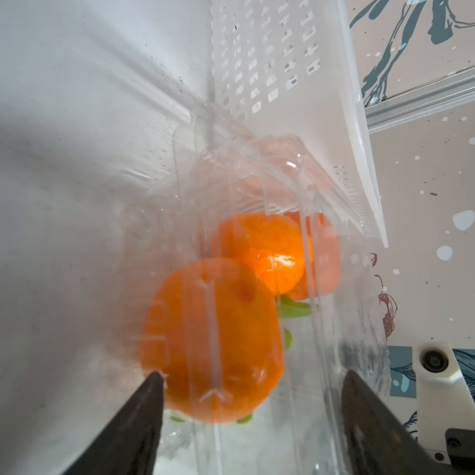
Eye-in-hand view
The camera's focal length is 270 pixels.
What two moves in the plane perpendicular to the gripper's axis would put the TCP in line with the orange seen at (224, 373)? In centimeters, please. Reply in plain English.
Answer: 0.9 cm to the left and 0.8 cm up.
I want to know how far the orange seen at (224, 373) is from the camera. In centimeters, please. Reply in plain English.
Answer: 8.9 cm.
